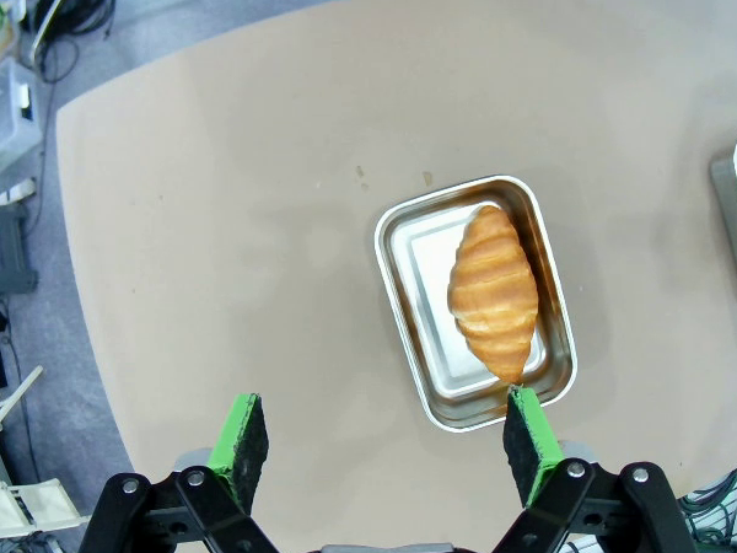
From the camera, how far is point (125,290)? 39.5 cm, roughly.
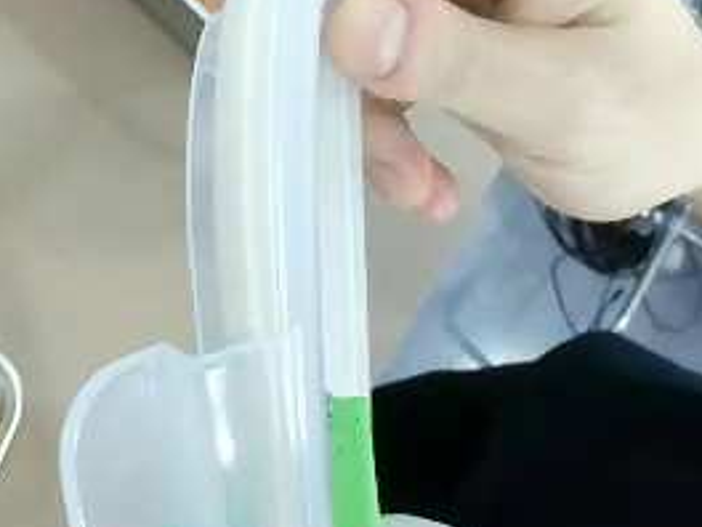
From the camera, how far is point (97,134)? 52.8 cm, roughly.
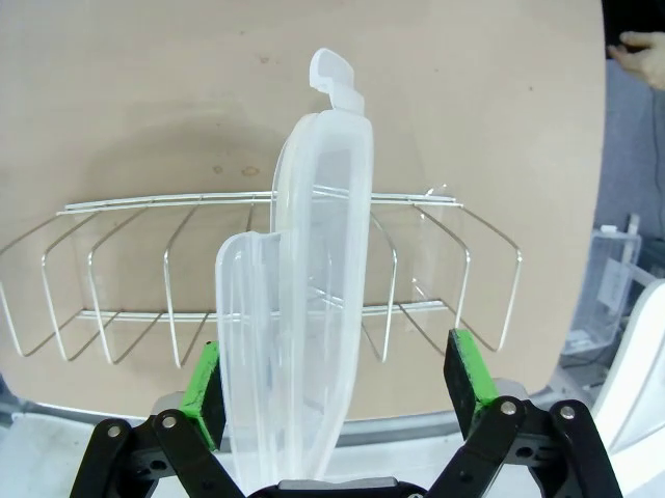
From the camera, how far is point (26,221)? 23.5 cm, roughly.
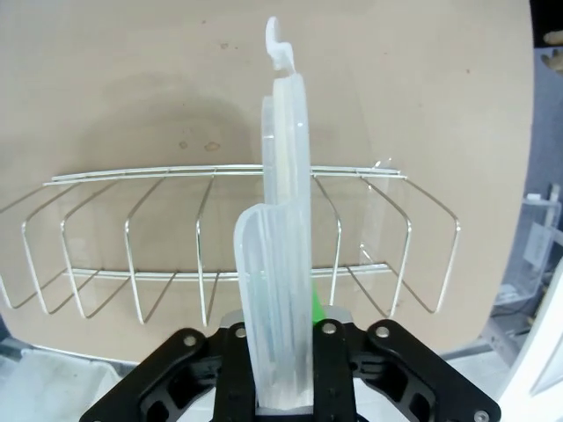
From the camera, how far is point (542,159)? 122.5 cm, roughly.
